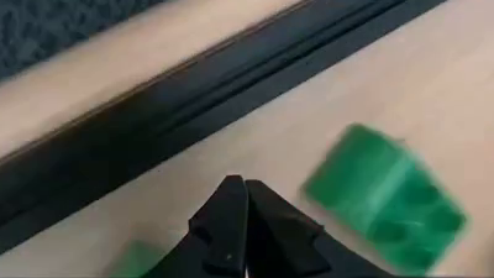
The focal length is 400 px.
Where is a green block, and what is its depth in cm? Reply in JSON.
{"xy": [371, 183], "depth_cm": 13.2}
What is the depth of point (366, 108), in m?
0.146
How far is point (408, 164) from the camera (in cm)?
13.4
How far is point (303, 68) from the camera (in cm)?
12.4
